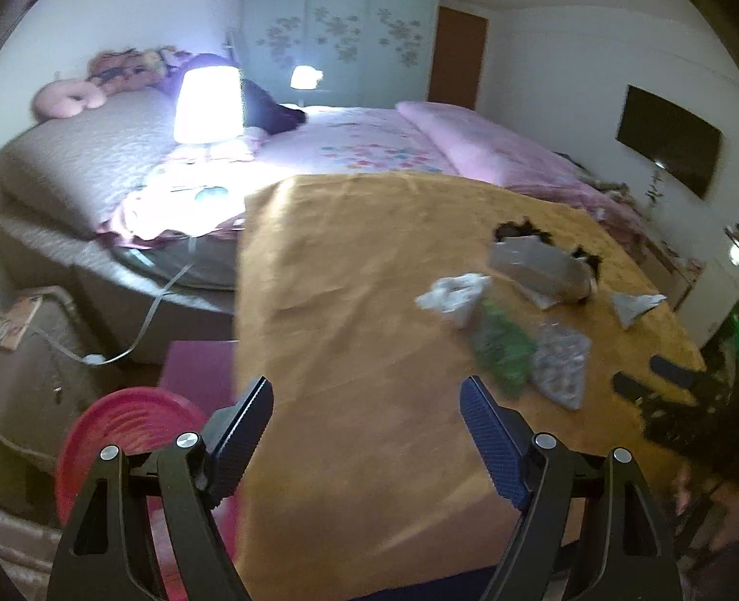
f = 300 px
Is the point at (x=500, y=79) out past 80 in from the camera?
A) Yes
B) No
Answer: A) Yes
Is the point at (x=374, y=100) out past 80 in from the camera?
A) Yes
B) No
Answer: A) Yes
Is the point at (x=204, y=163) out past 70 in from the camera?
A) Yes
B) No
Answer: B) No
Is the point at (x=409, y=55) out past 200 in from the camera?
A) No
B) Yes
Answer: A) No
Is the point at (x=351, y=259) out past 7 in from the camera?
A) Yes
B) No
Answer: A) Yes
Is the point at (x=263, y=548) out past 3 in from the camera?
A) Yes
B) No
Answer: A) Yes
